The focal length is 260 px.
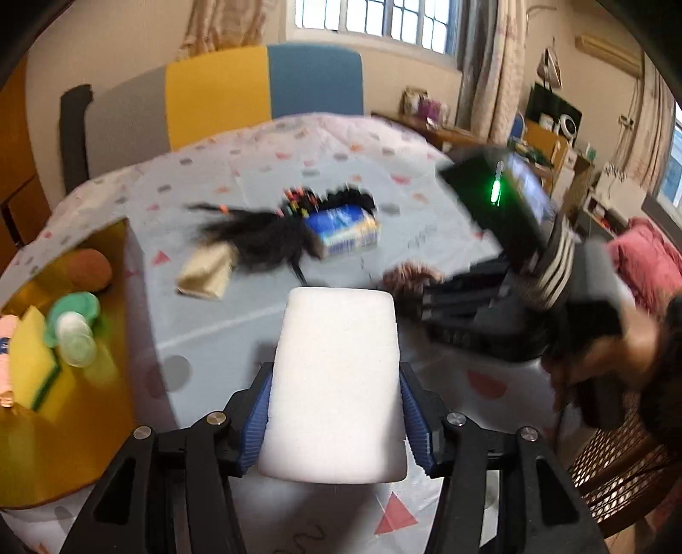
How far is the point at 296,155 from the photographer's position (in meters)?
0.49

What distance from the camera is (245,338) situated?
7.59 inches

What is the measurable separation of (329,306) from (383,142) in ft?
1.79

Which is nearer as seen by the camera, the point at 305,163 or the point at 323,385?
the point at 323,385

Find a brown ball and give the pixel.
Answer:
(88, 269)

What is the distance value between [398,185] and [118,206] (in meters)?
0.54

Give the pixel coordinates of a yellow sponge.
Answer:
(32, 358)

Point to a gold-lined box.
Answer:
[107, 409]

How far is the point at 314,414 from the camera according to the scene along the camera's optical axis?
96 mm

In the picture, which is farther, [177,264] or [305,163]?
[305,163]

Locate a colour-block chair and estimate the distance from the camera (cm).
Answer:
[222, 94], 64.4 cm

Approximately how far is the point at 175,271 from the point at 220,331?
0.10 metres

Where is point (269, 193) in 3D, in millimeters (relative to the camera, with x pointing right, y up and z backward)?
(-100, 157, -366)

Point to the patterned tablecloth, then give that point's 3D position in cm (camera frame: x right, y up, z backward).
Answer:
[239,315], at (-7.9, -1.5, -20.7)

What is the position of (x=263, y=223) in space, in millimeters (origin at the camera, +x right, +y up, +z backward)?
(-73, 76, -253)

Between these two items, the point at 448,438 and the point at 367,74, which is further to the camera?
the point at 367,74

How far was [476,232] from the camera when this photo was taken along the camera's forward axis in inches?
13.16

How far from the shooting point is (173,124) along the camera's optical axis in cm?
63.7

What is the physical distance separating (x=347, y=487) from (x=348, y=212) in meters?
0.26

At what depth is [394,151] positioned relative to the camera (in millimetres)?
481

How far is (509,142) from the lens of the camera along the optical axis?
1243mm

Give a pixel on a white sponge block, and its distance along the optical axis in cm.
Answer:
[337,384], 10.5 cm

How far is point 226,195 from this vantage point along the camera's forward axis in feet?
1.19
